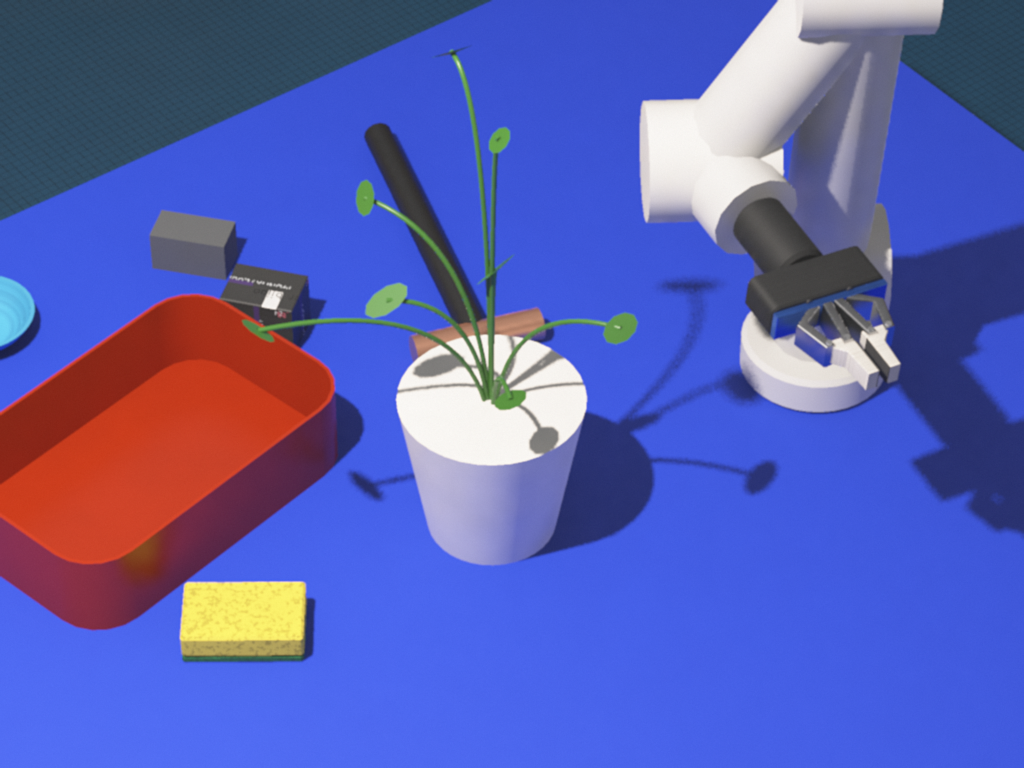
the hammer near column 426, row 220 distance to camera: 2.90 m
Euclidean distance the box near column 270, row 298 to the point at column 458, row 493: 0.31 m
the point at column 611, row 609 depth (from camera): 2.61 m
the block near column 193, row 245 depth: 2.87 m
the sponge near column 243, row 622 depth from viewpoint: 2.56 m
